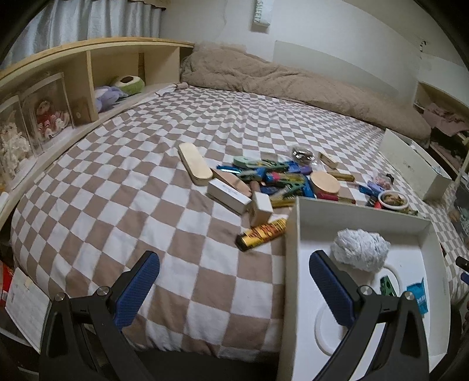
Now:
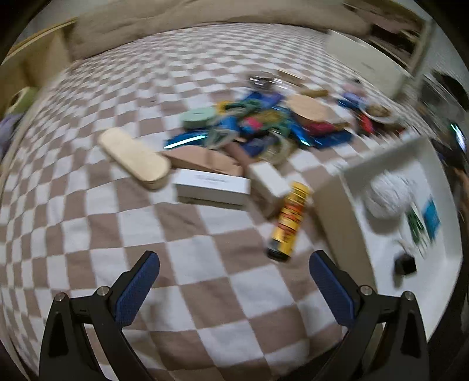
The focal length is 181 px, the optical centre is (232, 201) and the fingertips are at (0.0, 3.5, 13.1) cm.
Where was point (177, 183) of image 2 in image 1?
[210, 183]
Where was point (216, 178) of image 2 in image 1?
[232, 190]
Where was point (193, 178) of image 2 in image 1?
[220, 185]
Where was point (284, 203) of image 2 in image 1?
[265, 223]
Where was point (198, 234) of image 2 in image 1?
[205, 212]
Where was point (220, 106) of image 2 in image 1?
[261, 160]
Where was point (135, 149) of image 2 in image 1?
[197, 160]
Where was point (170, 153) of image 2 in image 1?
[216, 171]
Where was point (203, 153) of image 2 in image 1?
[235, 179]
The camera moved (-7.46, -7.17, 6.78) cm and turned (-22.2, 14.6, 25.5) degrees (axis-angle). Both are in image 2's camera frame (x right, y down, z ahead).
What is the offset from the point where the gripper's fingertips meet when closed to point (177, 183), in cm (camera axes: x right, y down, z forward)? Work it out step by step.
In image 1: (210, 183)
Lens distortion: small
With the camera's turn undone = (210, 183) rotated by (22.2, -14.6, -25.5) degrees = (132, 129)
Disparity in y = 129 - 183 = -54 px
Pixels from centre = 129 - 201 = -72 px
Depth = (focal length · move down - pixels from centre · move ahead) / disparity = (181 · (-7.17) - (-72) · 6.78) / (-54) = (-1297.77 - (-488.16)) / (-54) = -809.61 / (-54) = 15.0 cm
Right of the camera ≈ -4.8 cm
Down from the camera ≈ -1.5 cm
From the fingertips = (right, down, depth) - fingertips = (-4.8, -1.5, 15.0) - (0.0, 3.5, 13.1) = (-4.8, -5.0, 1.9) cm
Is that point where the fingertips would close? no
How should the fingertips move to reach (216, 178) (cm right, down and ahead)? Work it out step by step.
In image 1: (232, 190)
Lens distortion: small
With the camera's turn undone = (232, 190) rotated by (22.2, -14.6, -25.5) degrees = (161, 127)
Disparity in x = 161 - 216 = -55 px
Pixels from centre = 161 - 232 = -71 px
Depth = (focal length · move right - pixels from centre · move ahead) / disparity = (181 · (-7.46) - (-71) · 6.78) / (-55) = (-1350.26 - (-481.38)) / (-55) = -868.88 / (-55) = 15.8 cm
Right of the camera = (x - centre x) · depth / focal length = (216 - 232) · 15.8 / 181 = -1.4 cm
Down from the camera = (y - centre y) · depth / focal length = (178 - 201) · 15.8 / 181 = -2.0 cm
From the fingertips = (right, down, depth) - fingertips = (-1.4, -2.0, 15.8) - (0.0, 3.5, 13.1) = (-1.4, -5.5, 2.7) cm
Is that point where the fingertips would close? no
